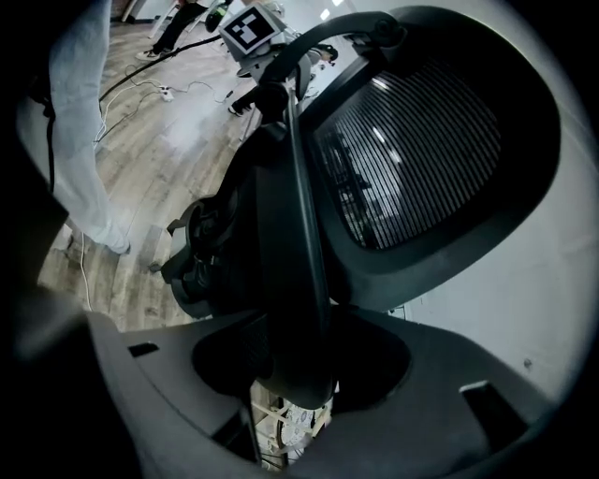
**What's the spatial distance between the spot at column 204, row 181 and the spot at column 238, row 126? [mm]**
~1100 millimetres

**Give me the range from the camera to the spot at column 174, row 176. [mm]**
~786 millimetres

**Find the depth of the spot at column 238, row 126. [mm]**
~1490 millimetres

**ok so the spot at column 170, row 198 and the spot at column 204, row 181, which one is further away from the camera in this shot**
The spot at column 204, row 181

